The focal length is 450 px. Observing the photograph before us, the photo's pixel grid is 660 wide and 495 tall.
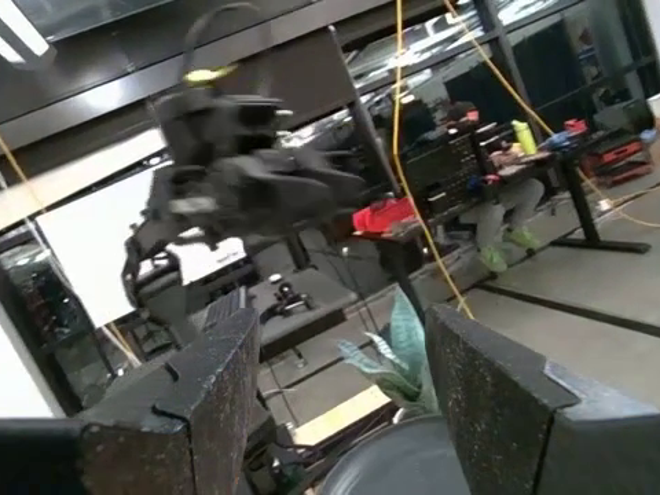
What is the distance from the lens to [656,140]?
4201 mm

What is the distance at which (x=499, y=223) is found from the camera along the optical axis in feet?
10.867

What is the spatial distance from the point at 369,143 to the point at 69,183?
2.291 meters

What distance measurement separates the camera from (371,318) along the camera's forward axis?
3.286 metres

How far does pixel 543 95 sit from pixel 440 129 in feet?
6.978

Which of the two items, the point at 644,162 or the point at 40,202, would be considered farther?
the point at 644,162

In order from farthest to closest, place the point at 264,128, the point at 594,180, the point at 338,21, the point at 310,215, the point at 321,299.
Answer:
1. the point at 594,180
2. the point at 338,21
3. the point at 321,299
4. the point at 264,128
5. the point at 310,215

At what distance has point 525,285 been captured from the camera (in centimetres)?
307.8

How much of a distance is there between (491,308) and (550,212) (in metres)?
1.446

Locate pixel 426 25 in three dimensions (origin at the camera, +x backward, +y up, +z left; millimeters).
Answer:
(-3736, 1841, -798)

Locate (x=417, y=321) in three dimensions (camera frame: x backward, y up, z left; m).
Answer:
(-0.673, -0.109, -0.129)

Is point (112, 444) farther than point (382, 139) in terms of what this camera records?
No

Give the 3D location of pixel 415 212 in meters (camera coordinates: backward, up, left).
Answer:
(-2.498, 0.193, -0.470)

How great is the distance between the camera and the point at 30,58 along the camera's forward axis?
223.7 centimetres

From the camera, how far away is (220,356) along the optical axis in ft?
0.246

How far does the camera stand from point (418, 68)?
12.261 feet

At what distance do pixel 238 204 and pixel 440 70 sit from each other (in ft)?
12.665

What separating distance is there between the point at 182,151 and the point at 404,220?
7.755 ft

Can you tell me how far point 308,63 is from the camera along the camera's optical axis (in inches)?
139.22

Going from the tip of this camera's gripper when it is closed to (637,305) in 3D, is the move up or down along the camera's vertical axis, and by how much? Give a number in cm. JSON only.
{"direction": "down", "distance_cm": 28.1}

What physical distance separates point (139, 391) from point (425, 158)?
8.229 ft

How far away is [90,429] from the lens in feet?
0.116

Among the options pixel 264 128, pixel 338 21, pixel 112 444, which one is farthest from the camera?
pixel 338 21

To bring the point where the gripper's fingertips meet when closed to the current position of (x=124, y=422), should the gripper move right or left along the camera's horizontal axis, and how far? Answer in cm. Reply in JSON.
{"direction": "left", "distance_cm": 3.0}

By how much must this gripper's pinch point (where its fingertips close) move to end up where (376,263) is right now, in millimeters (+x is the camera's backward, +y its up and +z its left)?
(-3435, -106, -353)

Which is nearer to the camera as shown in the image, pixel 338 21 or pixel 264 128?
pixel 264 128

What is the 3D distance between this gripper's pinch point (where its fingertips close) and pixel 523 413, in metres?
0.049
